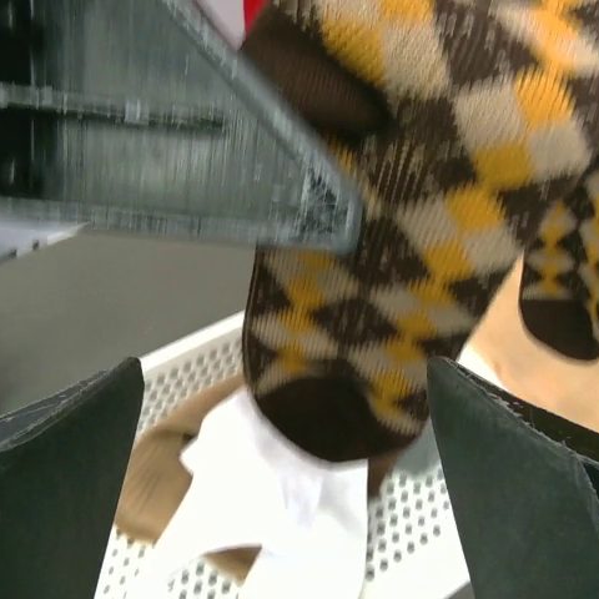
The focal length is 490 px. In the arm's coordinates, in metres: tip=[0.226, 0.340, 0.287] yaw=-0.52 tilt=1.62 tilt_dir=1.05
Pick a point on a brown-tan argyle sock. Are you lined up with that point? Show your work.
Brown-tan argyle sock: at (492, 90)
Going straight down, the gripper lands at: (284, 369)
Error right in the image: about 0.049 m
Error up in the image: about 0.018 m
Image right, in the arm's axes = (cos(yaw), sin(yaw)) = (cos(-0.52), sin(-0.52)) = (0.868, -0.497)
Image up, in the arm's axes = (-sin(yaw), cos(yaw)) = (0.497, 0.868)
Move = error right * image right + error up * image up = 0.049 * (0.868, -0.497) + 0.018 * (0.497, 0.868) = (0.051, -0.009) m
Target = tip + move = (0.226, 0.340) + (0.051, -0.009) = (0.277, 0.331) m
Distance to move = sqrt(0.051^2 + (-0.009)^2) = 0.052 m
Lined up (within 0.02 m)? 0.052 >= 0.02, so no
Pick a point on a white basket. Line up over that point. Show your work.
White basket: at (417, 562)
Going straight down, the gripper lands at: (284, 369)
Error right in the image: about 0.078 m
Error up in the image: about 0.013 m (as if seen from straight overhead; perspective puts the point's pixel below the landing spot)
Image right, in the arm's axes = (cos(yaw), sin(yaw)) = (cos(-0.52), sin(-0.52)) = (0.868, -0.497)
Image up, in the arm's axes = (-sin(yaw), cos(yaw)) = (0.497, 0.868)
Move = error right * image right + error up * image up = 0.078 * (0.868, -0.497) + 0.013 * (0.497, 0.868) = (0.074, -0.027) m
Target = tip + move = (0.226, 0.340) + (0.074, -0.027) = (0.300, 0.313) m
Distance to move = sqrt(0.074^2 + (-0.027)^2) = 0.079 m
Already lined up (within 0.02 m)? 0.079 >= 0.02, so no
